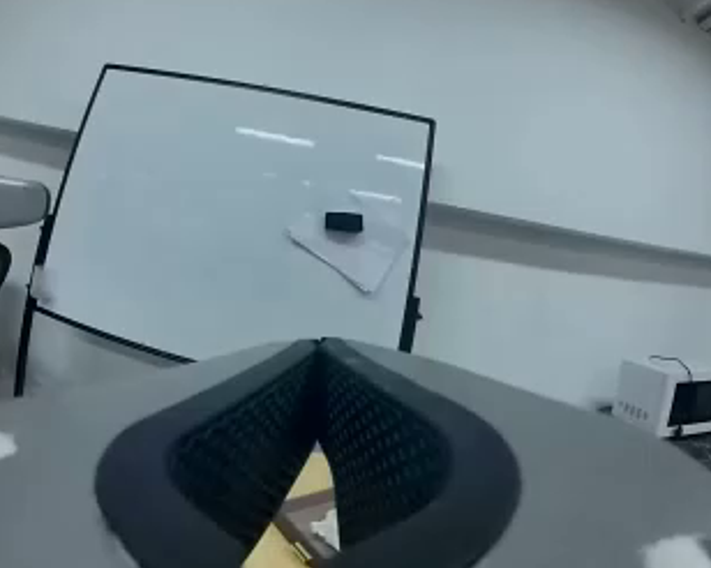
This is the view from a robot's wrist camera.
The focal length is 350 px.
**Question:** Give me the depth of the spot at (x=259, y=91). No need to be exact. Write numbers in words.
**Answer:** nine hundred eighty-three millimetres

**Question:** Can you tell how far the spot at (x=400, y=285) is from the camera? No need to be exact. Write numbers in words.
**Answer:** one thousand seventy-three millimetres

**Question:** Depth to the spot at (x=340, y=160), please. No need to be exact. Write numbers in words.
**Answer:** one thousand thirty millimetres

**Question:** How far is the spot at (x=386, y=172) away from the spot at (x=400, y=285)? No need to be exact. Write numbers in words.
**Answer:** three hundred fifty-four millimetres

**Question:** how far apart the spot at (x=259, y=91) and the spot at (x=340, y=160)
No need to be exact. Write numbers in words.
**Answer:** three hundred sixty-two millimetres

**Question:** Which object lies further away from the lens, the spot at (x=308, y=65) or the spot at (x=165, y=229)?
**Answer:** the spot at (x=308, y=65)

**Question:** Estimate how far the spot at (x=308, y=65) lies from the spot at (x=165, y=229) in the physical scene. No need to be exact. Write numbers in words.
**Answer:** eight hundred twenty-three millimetres

